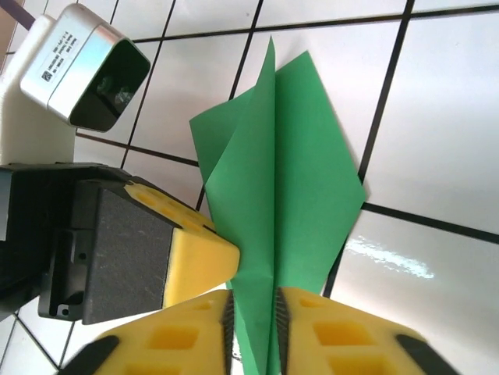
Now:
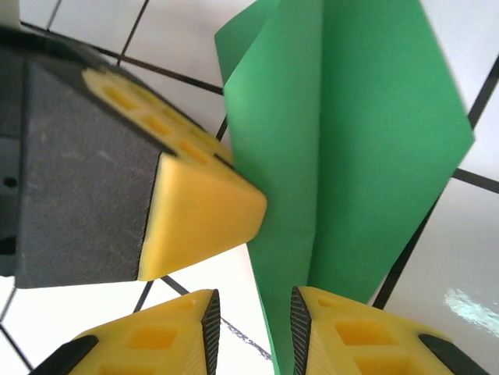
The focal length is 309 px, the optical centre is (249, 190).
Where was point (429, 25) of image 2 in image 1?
[330, 111]
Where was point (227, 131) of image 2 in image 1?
[205, 200]
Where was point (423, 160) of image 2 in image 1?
[333, 213]
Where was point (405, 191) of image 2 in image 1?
[322, 237]
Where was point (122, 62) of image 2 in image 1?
[129, 151]
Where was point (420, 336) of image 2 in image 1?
on the gripper
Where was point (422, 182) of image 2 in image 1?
[333, 229]
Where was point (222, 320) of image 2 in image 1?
hidden
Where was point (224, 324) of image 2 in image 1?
hidden
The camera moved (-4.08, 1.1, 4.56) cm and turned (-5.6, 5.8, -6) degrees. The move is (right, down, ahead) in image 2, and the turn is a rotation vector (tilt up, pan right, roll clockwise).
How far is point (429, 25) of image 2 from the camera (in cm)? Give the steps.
Match in image 1: (330, 111)
Lens distortion: small
Corrected for the turn = (330, 111) rotated by (5.6, -5.8, 6) degrees = (309, 88)
Disparity in x = 309 - 429 = -120 px
Pixels from centre = 309 - 249 = 60 px
Depth = (focal length × move right - pixels from centre × move ahead) / disparity = (309 × (-4.08) - 60 × 4.56) / (-120) = (-1260.72 - 273.6) / (-120) = -1534.32 / (-120) = 12.8 cm
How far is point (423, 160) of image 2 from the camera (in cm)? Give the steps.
Match in image 1: (333, 213)
Lens distortion: small
Corrected for the turn = (333, 213) rotated by (5.6, -5.8, 6) degrees = (299, 189)
Disparity in x = 299 - 423 = -124 px
Pixels from centre = 299 - 249 = 50 px
Depth = (focal length × move right - pixels from centre × move ahead) / disparity = (309 × (-4.08) - 50 × 4.56) / (-124) = (-1260.72 - 228) / (-124) = -1488.72 / (-124) = 12.0 cm
